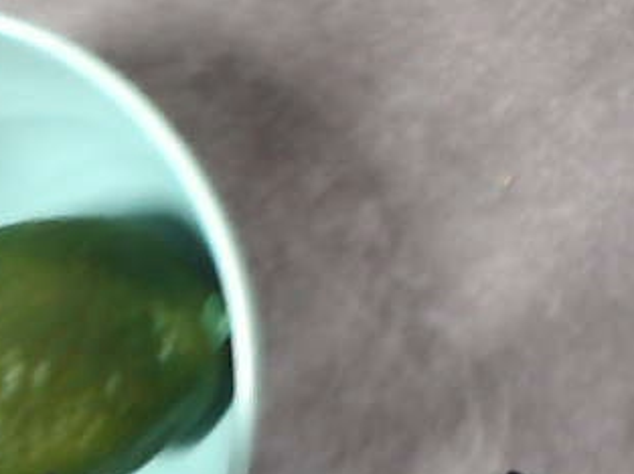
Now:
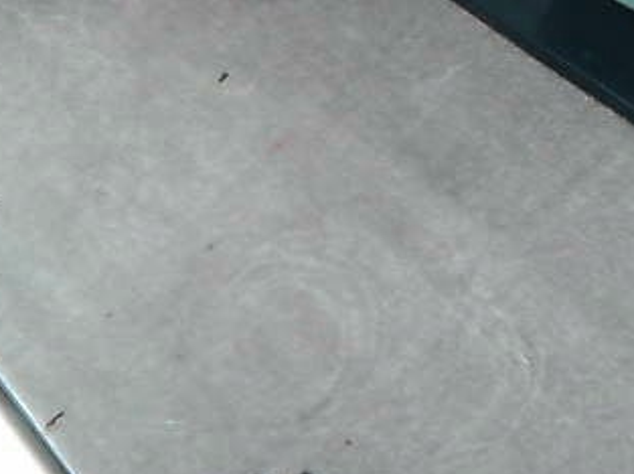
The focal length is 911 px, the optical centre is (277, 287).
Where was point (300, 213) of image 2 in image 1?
hidden
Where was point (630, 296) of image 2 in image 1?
out of view
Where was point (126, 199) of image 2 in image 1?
out of view
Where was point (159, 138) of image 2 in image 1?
out of view
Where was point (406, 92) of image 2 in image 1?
out of view
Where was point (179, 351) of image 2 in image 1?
out of view
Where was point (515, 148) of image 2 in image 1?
out of view
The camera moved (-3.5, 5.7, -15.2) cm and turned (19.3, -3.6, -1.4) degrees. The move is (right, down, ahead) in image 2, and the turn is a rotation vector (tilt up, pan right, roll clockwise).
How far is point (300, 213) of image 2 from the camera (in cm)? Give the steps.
In image 1: hidden, so can't triangulate
Depth by eye ≈ 35.6 cm
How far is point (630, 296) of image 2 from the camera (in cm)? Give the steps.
In image 1: out of view, so can't triangulate
Depth by eye ≈ 30.9 cm
